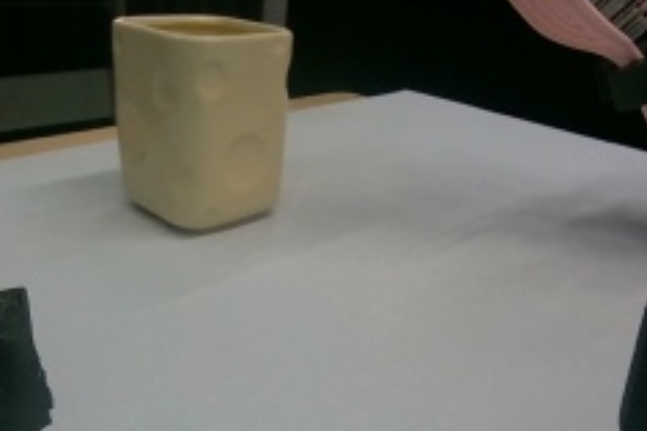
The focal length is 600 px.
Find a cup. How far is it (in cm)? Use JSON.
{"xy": [198, 64], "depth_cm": 29.9}
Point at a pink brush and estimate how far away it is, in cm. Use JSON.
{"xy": [579, 1], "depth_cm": 30.6}
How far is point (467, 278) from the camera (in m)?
0.333
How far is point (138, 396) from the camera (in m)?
0.231
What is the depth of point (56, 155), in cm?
46.2
